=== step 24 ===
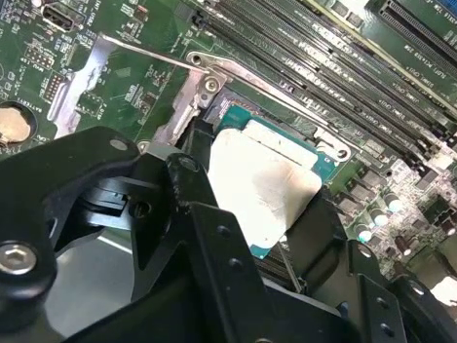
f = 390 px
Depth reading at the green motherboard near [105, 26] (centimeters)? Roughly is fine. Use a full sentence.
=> From where the picture was taken, the green motherboard near [105, 26] is about 19 centimeters away.
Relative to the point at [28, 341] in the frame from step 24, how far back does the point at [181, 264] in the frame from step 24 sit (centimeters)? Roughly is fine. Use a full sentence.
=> The point at [181, 264] in the frame from step 24 is farther from the camera than the point at [28, 341] in the frame from step 24 by 3 centimeters.
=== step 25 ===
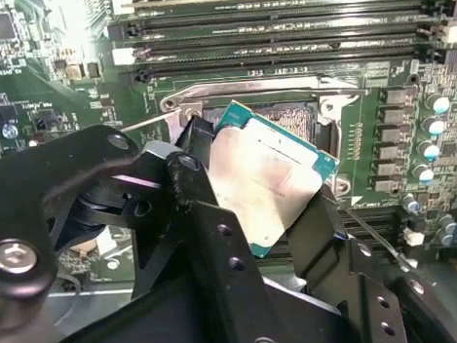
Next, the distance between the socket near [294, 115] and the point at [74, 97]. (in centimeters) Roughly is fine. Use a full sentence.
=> The actual distance between the socket near [294, 115] and the point at [74, 97] is close to 11 centimeters.
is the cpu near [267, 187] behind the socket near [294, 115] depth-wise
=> no
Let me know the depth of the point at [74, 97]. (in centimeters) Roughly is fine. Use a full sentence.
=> The depth of the point at [74, 97] is 20 centimeters.
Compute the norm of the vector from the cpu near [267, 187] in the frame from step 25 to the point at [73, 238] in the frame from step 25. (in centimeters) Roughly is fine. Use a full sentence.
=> The cpu near [267, 187] in the frame from step 25 and the point at [73, 238] in the frame from step 25 sit about 7 centimeters from each other.
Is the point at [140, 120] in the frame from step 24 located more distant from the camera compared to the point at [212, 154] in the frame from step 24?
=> yes
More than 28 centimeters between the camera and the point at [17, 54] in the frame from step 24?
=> no
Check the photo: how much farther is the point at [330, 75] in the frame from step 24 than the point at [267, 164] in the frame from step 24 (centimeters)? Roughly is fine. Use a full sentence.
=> The difference in camera distance, the point at [330, 75] in the frame from step 24 minus the point at [267, 164] in the frame from step 24, is 5 centimeters.
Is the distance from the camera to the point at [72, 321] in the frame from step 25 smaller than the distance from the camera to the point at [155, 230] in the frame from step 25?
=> no
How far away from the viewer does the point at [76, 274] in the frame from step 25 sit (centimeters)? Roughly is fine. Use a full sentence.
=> In camera coordinates, the point at [76, 274] in the frame from step 25 has a depth of 26 centimeters.
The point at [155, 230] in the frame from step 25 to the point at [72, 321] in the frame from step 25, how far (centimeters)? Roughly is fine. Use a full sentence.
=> In the real scene, the point at [155, 230] in the frame from step 25 and the point at [72, 321] in the frame from step 25 are separated by 16 centimeters, point to point.
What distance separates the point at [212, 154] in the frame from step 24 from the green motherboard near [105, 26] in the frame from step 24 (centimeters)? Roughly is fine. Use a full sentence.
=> Measured point to point, the point at [212, 154] in the frame from step 24 and the green motherboard near [105, 26] in the frame from step 24 are 10 centimeters apart.
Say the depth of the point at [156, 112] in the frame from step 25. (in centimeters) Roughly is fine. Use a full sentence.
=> The scene depth at the point at [156, 112] in the frame from step 25 is 21 centimeters.
